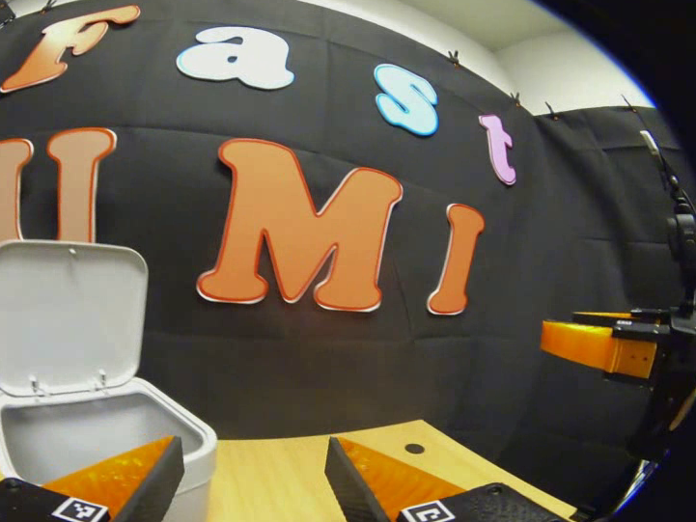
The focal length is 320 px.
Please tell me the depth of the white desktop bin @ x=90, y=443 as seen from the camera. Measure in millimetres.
~245 mm
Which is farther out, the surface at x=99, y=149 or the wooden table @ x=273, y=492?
the wooden table @ x=273, y=492
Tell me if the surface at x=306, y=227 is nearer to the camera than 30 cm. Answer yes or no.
no
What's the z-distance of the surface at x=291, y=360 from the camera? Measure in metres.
~0.556 m
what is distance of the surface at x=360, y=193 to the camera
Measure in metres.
~0.585 m
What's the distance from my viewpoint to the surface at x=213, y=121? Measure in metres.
~0.455 m
